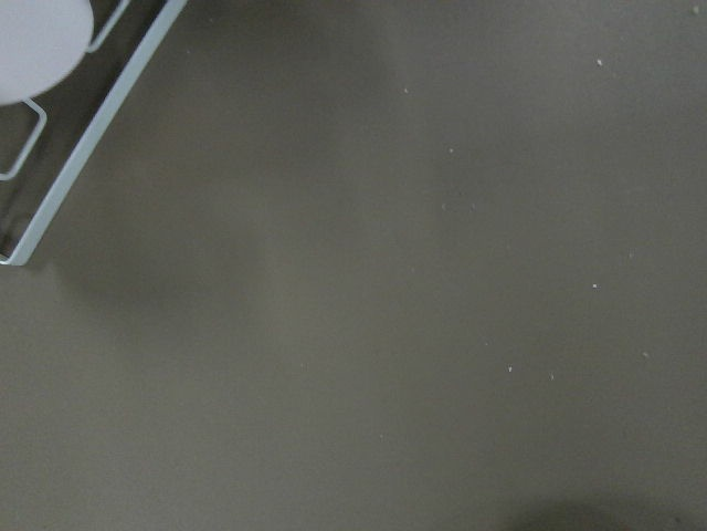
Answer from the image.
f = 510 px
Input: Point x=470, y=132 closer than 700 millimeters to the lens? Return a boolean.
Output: True
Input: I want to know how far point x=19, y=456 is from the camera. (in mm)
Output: About 300 millimeters
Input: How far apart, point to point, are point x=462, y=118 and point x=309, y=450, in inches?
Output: About 8.7 inches
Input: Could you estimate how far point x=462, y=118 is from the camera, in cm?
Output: About 32.0 centimeters
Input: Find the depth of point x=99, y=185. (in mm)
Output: About 312 millimeters
